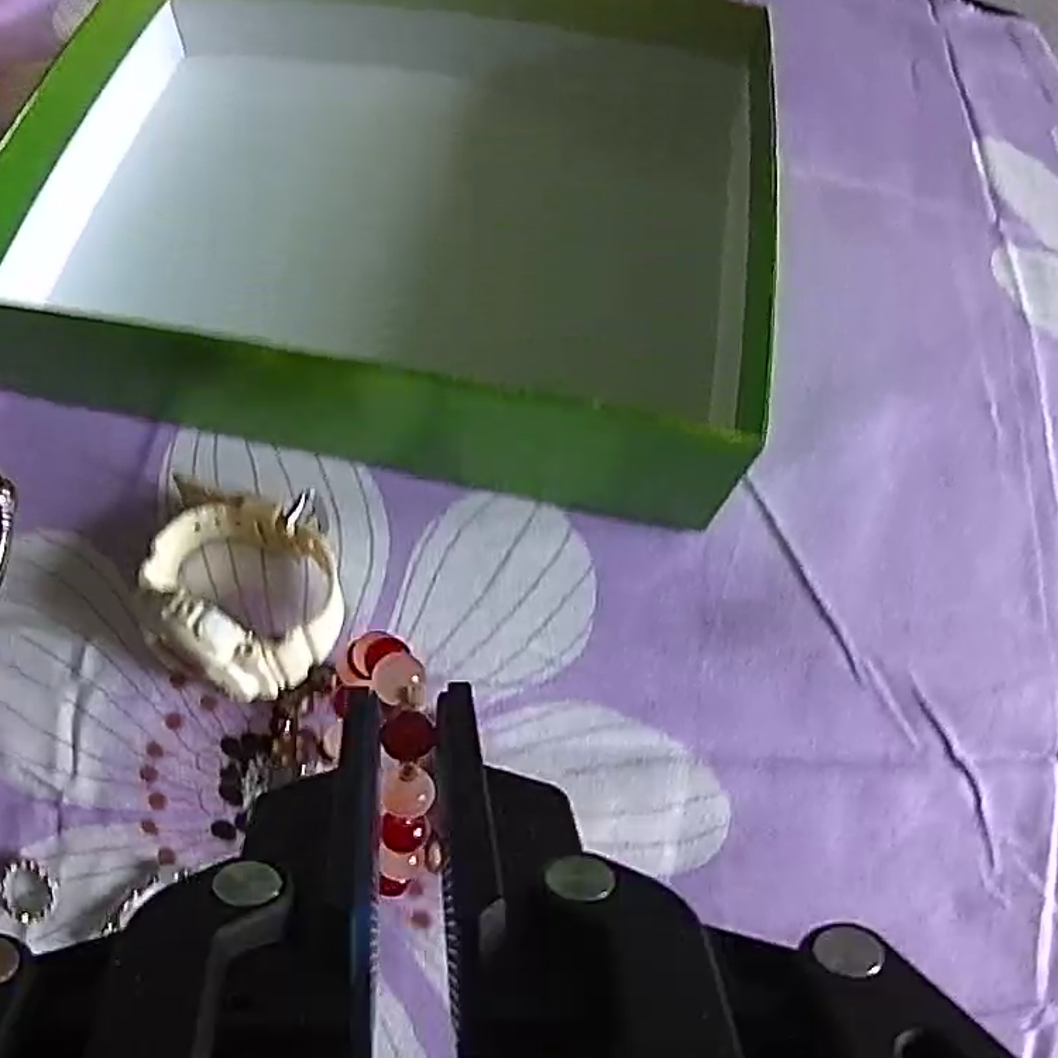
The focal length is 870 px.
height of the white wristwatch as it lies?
0.041 m
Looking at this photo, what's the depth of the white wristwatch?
0.239 m
